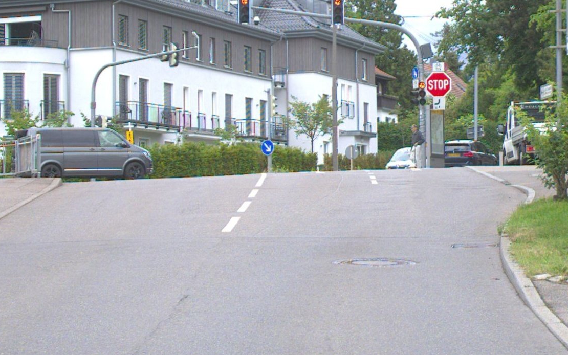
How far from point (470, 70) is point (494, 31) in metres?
11.7

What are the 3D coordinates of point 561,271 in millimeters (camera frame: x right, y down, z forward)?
(2398, 813, 15138)

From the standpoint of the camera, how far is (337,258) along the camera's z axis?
18.3 m

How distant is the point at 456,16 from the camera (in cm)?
7167

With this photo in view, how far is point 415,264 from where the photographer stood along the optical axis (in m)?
17.7

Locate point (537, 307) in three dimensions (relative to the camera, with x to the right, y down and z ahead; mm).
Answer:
(2001, 1017, 13819)

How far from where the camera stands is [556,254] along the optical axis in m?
16.7

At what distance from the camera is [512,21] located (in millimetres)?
68761

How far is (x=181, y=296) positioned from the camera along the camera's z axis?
14.6 metres

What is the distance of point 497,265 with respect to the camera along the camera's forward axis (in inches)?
681

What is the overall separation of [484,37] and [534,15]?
3229mm

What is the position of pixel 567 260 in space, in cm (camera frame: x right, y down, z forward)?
(262, 76, 1615)

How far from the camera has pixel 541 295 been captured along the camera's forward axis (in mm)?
14072

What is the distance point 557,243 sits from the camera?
18.0 meters
